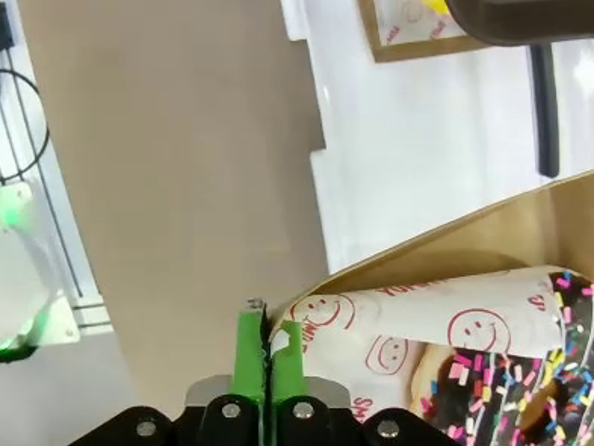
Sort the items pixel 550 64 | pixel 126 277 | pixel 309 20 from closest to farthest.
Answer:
pixel 550 64 → pixel 309 20 → pixel 126 277

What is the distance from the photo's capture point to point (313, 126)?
49.4 centimetres

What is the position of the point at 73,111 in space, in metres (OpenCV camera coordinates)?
(-0.209, -0.105, 0.479)

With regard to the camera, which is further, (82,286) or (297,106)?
(82,286)

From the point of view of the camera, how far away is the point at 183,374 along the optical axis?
586 mm

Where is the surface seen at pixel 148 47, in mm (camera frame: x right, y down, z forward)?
(-131, -157, 462)

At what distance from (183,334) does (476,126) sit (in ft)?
1.196

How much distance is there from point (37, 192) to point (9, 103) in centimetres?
12.2

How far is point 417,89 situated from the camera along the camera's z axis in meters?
0.479

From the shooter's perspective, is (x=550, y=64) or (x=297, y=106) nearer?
(x=550, y=64)

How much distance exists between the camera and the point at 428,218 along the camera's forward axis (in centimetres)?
52.2

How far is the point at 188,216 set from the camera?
0.521 meters

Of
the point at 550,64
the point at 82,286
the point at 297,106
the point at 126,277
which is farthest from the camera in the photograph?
the point at 82,286

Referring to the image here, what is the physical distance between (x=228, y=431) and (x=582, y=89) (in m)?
0.515

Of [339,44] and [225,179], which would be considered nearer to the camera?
[339,44]

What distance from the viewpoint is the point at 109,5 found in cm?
44.6

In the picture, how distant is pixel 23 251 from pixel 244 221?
330 mm

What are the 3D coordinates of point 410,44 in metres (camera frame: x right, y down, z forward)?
(0.102, -0.155, 0.460)

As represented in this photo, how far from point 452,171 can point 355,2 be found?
0.592 feet

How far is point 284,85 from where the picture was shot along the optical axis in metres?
0.480

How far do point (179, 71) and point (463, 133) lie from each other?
26.8 cm

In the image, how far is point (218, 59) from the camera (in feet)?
1.541

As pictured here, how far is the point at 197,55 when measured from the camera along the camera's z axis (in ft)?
1.533
